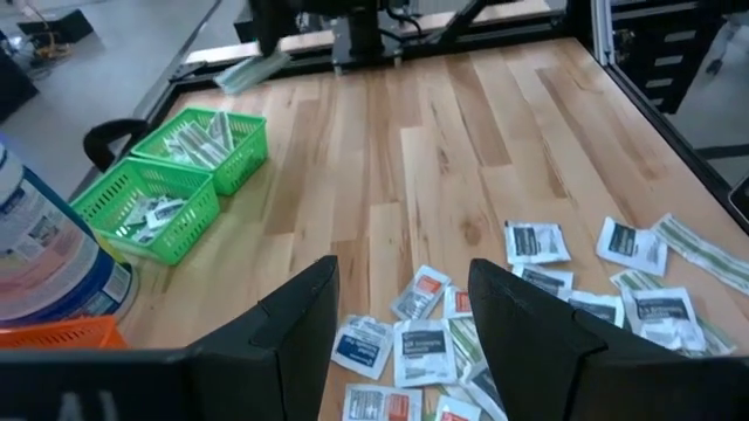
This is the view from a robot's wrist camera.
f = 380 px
Across and up/down, how far is the green-and-white strip at (636, 280) from where the TCP is pointing? No need to be exact.
0.22 m right / 0.12 m down

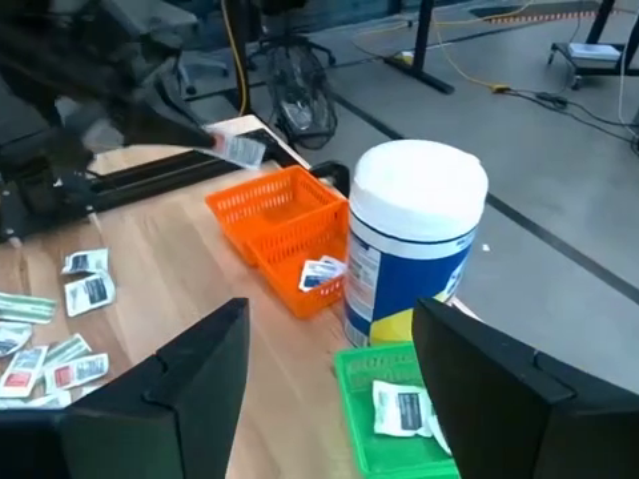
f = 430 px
Across and up/down, how far is the white antiseptic packet at (402, 401) from where the TCP is pointing? No need to be exact.
0.09 m right / 0.23 m down

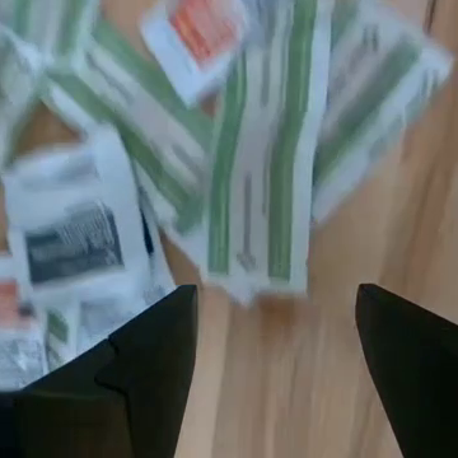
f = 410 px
Across and up/down, how far is the green-and-white bandage strip at (116, 90) from where the TCP is pointing? No need to be exact.
0.05 m left / 0.05 m up

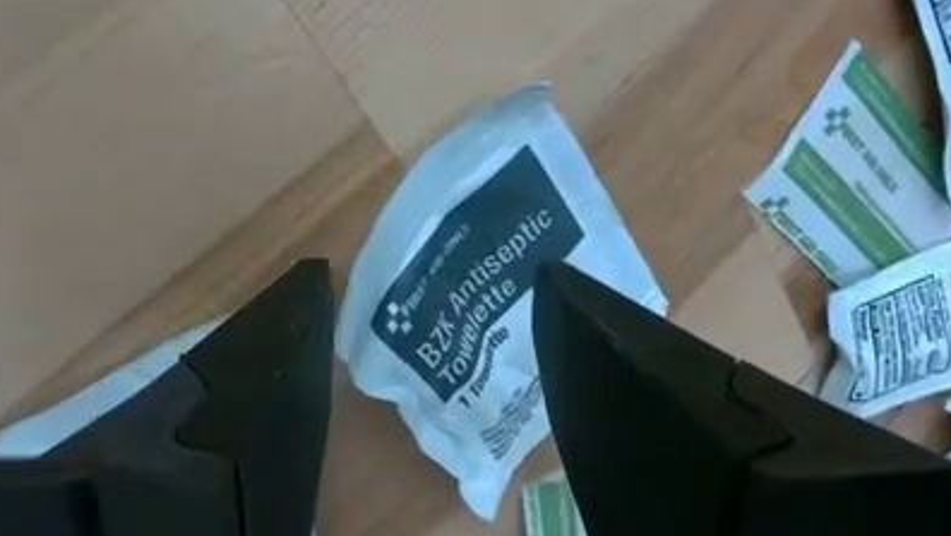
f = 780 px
Across and up/down, how far is the green-and-white strip packet at (851, 198) from where the TCP is pointing? No need to be exact.
0.08 m right / 0.00 m up

